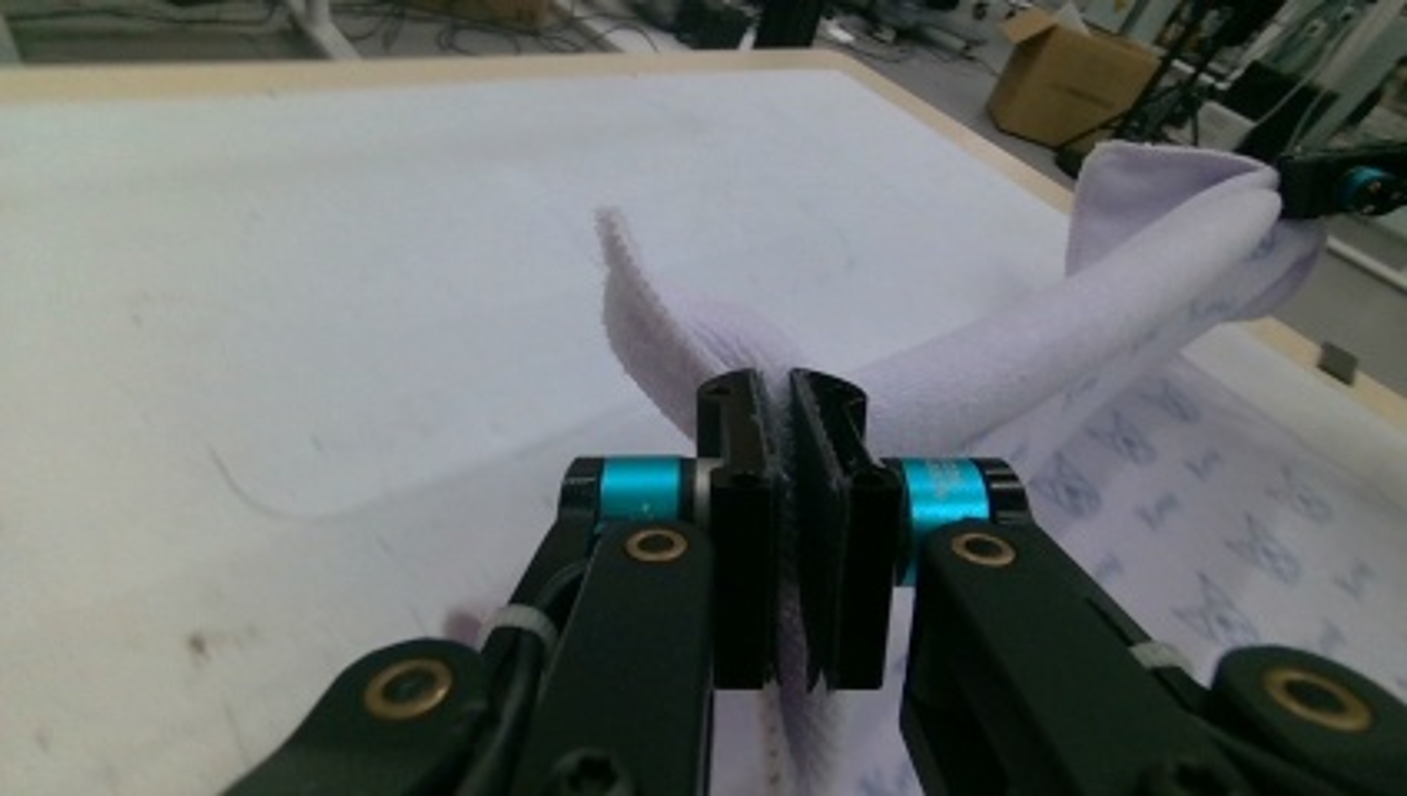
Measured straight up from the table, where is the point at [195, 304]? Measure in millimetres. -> 0
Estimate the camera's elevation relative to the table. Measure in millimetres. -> 166
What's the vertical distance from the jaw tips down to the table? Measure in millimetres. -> 89
